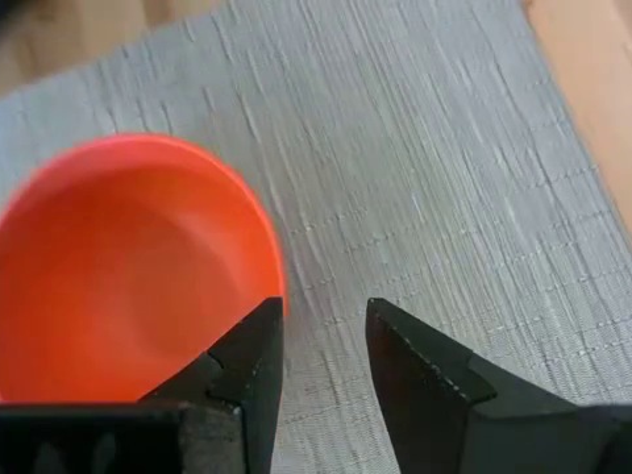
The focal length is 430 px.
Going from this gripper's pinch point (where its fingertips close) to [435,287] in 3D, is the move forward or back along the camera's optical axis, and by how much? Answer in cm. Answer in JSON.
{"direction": "forward", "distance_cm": 12.9}

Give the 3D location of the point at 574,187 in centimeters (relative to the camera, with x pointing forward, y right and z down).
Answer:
(24.2, 14.1, -2.7)

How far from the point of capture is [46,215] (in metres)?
0.203

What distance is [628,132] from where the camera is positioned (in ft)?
0.805

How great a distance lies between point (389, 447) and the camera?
8.97 inches

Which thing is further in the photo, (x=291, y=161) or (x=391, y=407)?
(x=291, y=161)

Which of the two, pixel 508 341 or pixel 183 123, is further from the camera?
pixel 183 123

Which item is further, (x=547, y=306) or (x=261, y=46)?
(x=261, y=46)

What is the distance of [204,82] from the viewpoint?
0.274 meters

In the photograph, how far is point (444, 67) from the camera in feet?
0.858

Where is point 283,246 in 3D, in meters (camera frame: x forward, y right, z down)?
(0.252, -0.020, 0.006)

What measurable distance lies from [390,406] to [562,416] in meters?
0.050

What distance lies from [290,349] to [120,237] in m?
0.115

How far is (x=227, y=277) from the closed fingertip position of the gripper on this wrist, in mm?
136

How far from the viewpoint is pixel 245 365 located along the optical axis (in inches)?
2.69

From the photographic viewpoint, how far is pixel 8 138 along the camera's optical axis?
0.279 metres

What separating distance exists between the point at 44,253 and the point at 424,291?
20.2cm

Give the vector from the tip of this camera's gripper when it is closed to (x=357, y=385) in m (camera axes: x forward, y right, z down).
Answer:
(0.125, 0.020, 0.061)

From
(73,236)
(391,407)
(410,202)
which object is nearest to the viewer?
(391,407)

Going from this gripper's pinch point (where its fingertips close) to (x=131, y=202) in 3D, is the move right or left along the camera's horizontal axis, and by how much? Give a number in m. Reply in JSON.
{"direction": "left", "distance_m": 0.104}

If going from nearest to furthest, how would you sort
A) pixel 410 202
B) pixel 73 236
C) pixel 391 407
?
pixel 391 407
pixel 73 236
pixel 410 202

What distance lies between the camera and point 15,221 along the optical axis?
0.637 feet

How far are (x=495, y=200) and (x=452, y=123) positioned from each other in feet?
0.170

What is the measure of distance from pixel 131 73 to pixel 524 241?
0.874ft

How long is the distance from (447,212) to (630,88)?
0.403ft

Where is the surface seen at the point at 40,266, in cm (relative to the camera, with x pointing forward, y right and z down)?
(20.7, -14.1, 1.5)

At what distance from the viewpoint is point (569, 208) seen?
24.0cm
